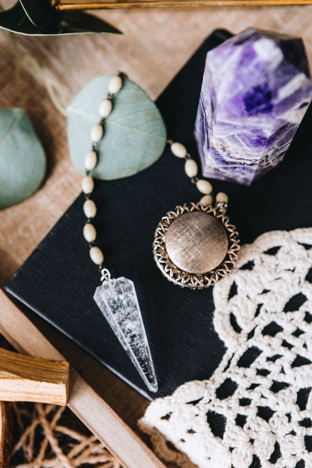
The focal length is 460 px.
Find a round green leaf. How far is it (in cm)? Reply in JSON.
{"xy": [119, 130], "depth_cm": 17.1}
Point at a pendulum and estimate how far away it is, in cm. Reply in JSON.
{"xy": [121, 287], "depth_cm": 15.7}
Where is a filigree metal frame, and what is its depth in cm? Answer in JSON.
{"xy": [194, 277], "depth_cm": 14.9}
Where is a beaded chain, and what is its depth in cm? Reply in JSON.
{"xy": [92, 164], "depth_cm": 17.1}
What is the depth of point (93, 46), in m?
0.209
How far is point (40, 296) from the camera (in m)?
0.166
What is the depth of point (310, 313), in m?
0.157
